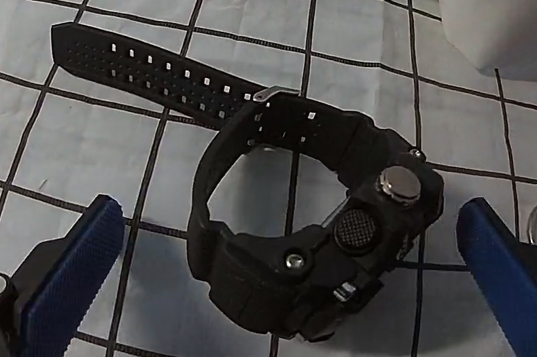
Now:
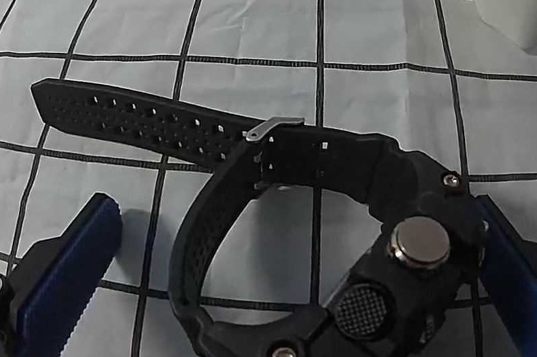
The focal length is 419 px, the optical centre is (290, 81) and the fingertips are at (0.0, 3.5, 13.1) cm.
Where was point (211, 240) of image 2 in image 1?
[213, 178]
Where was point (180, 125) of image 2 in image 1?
[190, 81]
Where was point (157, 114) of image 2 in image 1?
[170, 68]
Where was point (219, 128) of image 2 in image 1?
[225, 89]
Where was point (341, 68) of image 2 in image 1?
[325, 58]
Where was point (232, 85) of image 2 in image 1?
[232, 57]
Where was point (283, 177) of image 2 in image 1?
[270, 139]
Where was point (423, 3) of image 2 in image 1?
[399, 16]
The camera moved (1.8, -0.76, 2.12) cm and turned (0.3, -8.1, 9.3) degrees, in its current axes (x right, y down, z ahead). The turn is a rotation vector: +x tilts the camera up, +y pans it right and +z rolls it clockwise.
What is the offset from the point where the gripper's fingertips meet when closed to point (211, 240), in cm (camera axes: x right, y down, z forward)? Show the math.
In image 1: (213, 178)
Lens distortion: significant, but it mostly cancels in the depth
Corrected for the turn = (213, 178) rotated by (-0.3, 8.1, -9.3) degrees = (289, 185)
Shift in x = 289 - 211 = 78 px
Pixels from centre = 289 - 290 = -1 px
Depth = (focal length * move right - pixels from centre * move ahead) / shift = (419 * 1.8 - (-1) * 2.12) / 78 = (754.2 - (-2.12)) / 78 = 756.32 / 78 = 9.7 cm
Right of the camera: about -2.0 cm
Down from the camera: about 3.9 cm
Offset = (right, down, depth) - fingertips = (-2.0, 3.9, 9.7) - (0.0, 3.5, 13.1) = (-2.0, 0.4, -3.4) cm
Would the fingertips close on that exact spot? maybe
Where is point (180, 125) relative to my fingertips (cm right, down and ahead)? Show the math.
In image 1: (190, 81)
Lens distortion: small
Corrected for the turn = (190, 81) rotated by (-0.3, 8.1, -9.3) degrees = (252, 94)
Shift in x = 252 - 180 = 72 px
Pixels from centre = 252 - 290 = -38 px
Depth = (focal length * move right - pixels from centre * move ahead) / shift = (419 * 1.8 - (-38) * 2.12) / 72 = (754.2 - (-80.56)) / 72 = 834.76 / 72 = 11.6 cm
Right of the camera = (x - centre x) * depth / focal length = (180 - 290) * 11.6 / 419 = -3.0 cm
Down from the camera = (y - centre y) * depth / focal length = (125 - 81) * 11.6 / 419 = 1.2 cm
Offset = (right, down, depth) - fingertips = (-3.0, 1.2, 11.6) - (0.0, 3.5, 13.1) = (-3.0, -2.3, -1.5) cm
Would the fingertips close on that exact spot? no
